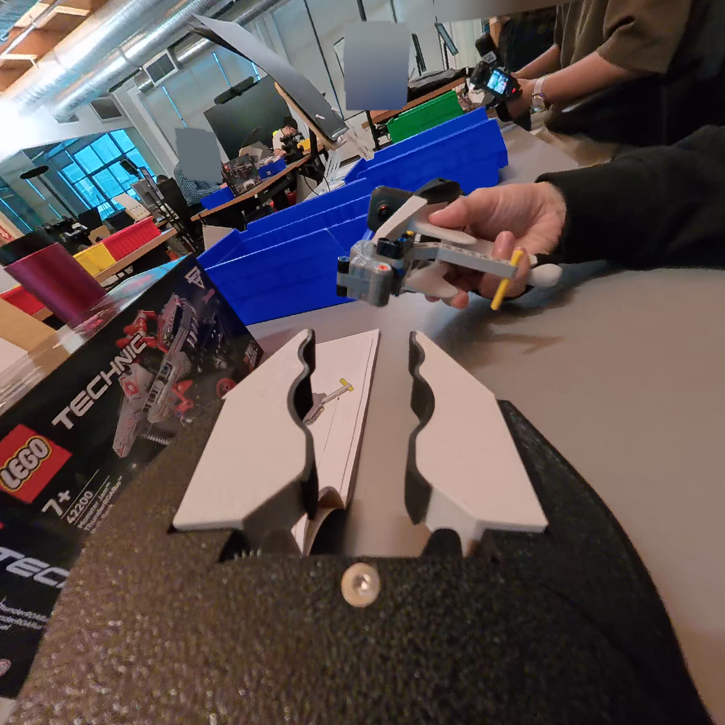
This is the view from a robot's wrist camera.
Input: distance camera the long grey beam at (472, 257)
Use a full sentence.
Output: In this image, the depth of the long grey beam at (472, 257) is roughly 20.1 cm.
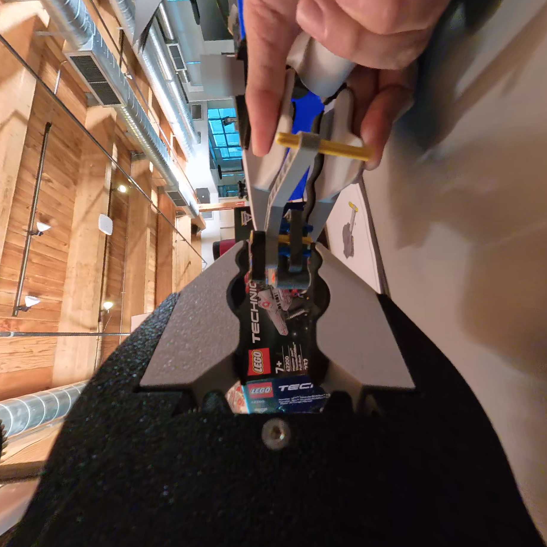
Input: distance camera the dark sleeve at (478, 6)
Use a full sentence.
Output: In this image, the depth of the dark sleeve at (478, 6) is roughly 9.3 cm.
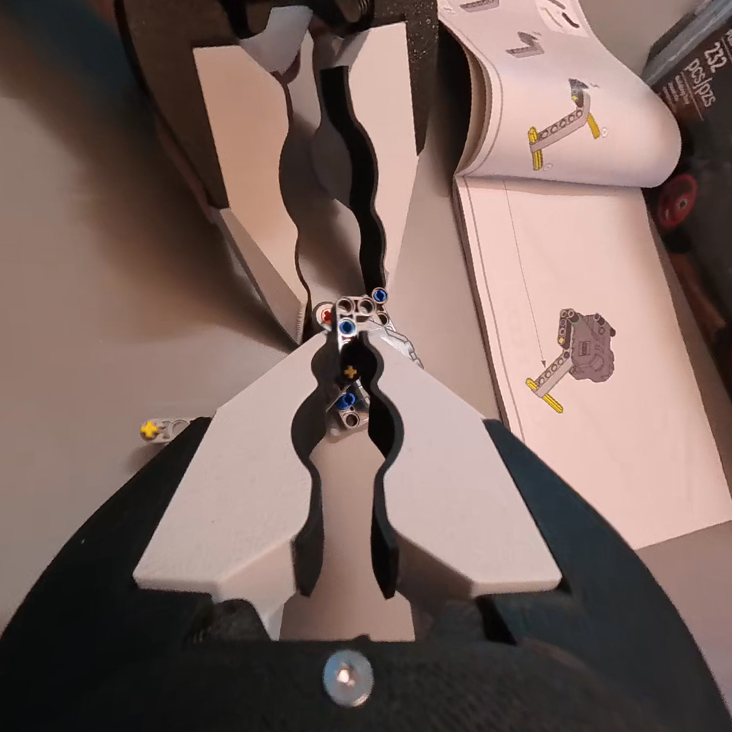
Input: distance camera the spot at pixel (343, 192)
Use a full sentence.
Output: In this image, the depth of the spot at pixel (343, 192) is roughly 19.3 cm.
